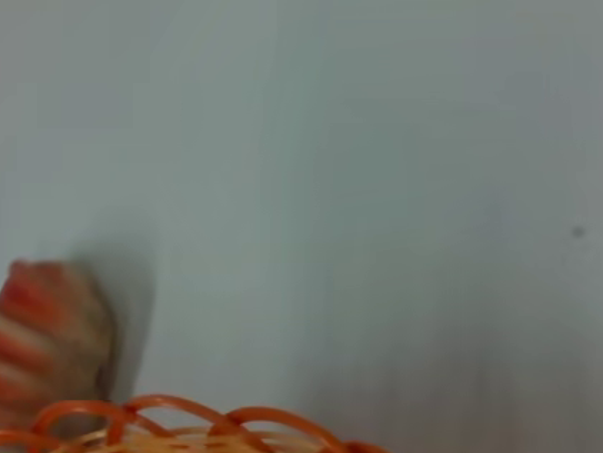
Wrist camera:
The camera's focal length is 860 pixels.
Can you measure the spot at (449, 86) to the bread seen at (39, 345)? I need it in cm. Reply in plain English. About 17.6 cm apart.
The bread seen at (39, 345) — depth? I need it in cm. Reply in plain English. Close to 32.2 cm.
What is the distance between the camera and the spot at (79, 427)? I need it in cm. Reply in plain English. Maybe 32.1 cm.
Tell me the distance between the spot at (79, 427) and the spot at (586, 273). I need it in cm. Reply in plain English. 19.0 cm
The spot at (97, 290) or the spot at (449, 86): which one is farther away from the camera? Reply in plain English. My answer is the spot at (97, 290).
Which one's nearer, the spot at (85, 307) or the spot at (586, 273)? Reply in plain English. the spot at (586, 273)
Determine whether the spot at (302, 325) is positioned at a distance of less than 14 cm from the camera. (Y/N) N.
